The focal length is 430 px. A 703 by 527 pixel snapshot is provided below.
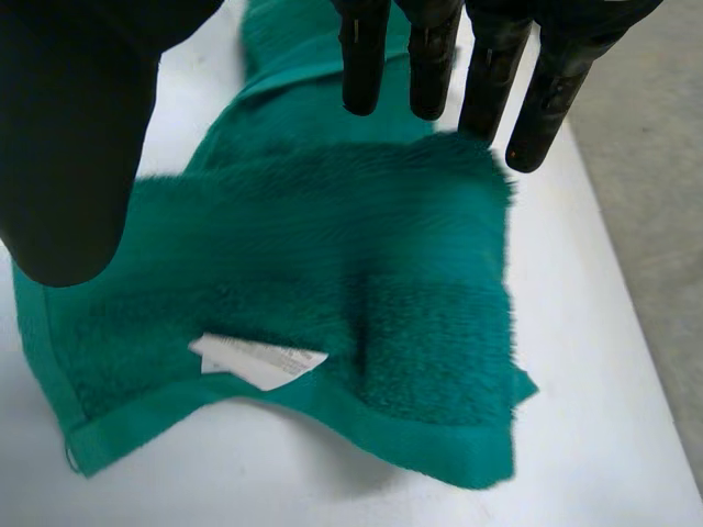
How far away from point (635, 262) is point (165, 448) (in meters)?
0.721

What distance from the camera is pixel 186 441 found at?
173mm

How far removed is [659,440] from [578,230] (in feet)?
0.916

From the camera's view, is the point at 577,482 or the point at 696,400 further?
the point at 696,400

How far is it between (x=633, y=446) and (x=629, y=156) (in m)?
0.473

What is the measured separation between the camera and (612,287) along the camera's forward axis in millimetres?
613

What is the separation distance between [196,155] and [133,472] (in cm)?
14.8

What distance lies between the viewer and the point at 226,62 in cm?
25.5

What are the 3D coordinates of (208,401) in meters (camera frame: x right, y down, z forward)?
(-0.058, 0.059, 0.181)

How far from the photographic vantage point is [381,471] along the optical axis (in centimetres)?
23.1

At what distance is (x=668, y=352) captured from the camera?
0.607 metres

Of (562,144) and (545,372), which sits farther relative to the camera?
(562,144)

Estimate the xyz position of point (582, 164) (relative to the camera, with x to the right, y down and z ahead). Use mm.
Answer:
(414, -169, 758)

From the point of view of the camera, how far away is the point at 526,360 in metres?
0.370

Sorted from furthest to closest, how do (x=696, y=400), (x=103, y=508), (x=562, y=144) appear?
(x=562, y=144), (x=696, y=400), (x=103, y=508)

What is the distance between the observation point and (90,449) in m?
0.156

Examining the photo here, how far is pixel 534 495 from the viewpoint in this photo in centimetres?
31.0

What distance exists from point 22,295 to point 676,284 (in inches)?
29.57

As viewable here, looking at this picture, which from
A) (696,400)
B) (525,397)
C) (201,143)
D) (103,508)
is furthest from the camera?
(696,400)

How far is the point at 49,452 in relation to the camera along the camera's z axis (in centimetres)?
15.0

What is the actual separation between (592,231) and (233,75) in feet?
1.935

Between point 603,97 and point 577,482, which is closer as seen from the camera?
point 577,482

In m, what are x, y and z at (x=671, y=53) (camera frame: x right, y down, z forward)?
(0.520, -0.333, 0.689)
